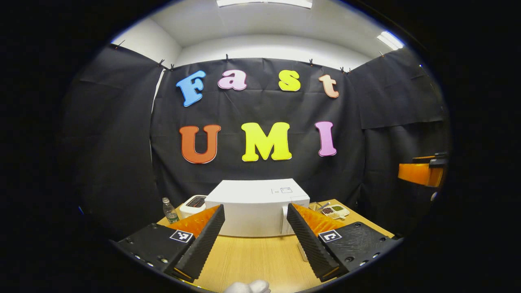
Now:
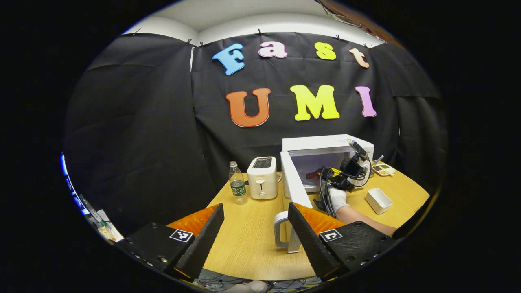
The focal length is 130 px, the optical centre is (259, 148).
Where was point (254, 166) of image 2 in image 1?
[189, 203]
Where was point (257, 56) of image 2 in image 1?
[216, 87]
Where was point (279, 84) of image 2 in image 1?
[231, 121]
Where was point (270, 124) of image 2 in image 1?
[217, 162]
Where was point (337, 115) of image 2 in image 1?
[288, 156]
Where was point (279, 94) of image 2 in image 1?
[229, 132]
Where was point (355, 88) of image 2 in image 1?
[316, 124]
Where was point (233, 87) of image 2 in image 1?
[187, 120]
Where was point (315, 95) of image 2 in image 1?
[266, 134]
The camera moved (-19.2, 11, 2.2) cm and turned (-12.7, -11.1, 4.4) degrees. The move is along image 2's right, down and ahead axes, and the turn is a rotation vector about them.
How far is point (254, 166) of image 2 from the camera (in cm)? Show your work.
Same point in image 1: (189, 203)
Lens distortion: too large to triangulate
Depth by eye: about 57.3 cm
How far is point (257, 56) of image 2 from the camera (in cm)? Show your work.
Same point in image 1: (216, 87)
Lens distortion: too large to triangulate
Depth by eye: about 74.8 cm
